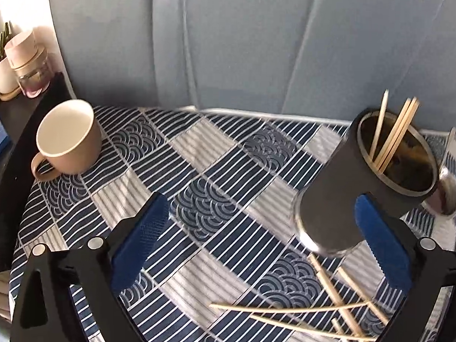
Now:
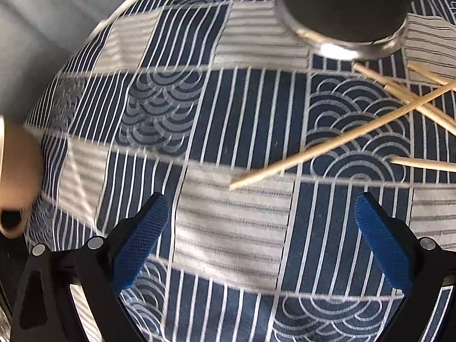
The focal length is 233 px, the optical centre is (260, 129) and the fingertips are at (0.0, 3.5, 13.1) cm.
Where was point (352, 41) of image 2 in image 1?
[317, 241]
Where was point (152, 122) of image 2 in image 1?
[195, 213]
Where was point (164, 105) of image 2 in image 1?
[207, 210]
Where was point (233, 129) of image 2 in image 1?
[234, 249]
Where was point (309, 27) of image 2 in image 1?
[301, 218]
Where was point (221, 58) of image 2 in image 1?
[251, 208]
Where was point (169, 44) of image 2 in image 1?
[228, 174]
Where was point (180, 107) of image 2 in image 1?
[215, 218]
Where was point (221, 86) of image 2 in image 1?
[241, 224]
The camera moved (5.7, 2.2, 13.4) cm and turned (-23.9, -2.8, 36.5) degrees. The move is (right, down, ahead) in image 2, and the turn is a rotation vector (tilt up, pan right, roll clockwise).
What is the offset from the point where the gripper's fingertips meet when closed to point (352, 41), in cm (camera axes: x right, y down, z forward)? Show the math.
In image 1: (317, 241)
Lens distortion: too large to triangulate
Estimated depth ≈ 14.5 cm
Right of the camera ≈ 6.4 cm
Down from the camera ≈ -6.1 cm
From the fingertips = (right, down, depth) - fingertips = (6.4, -6.1, 14.5) - (0.0, 3.5, 13.1) = (6.4, -9.6, 1.4) cm
Between the fingers? no
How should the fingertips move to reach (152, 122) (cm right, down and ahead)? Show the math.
In image 1: (195, 213)
Lens distortion: too large to triangulate
Estimated depth ≈ 16.5 cm
Right of the camera ≈ -8.2 cm
Down from the camera ≈ -0.5 cm
From the fingertips = (right, down, depth) - fingertips = (-8.2, -0.5, 16.5) - (0.0, 3.5, 13.1) = (-8.2, -4.0, 3.4) cm
Between the fingers? no
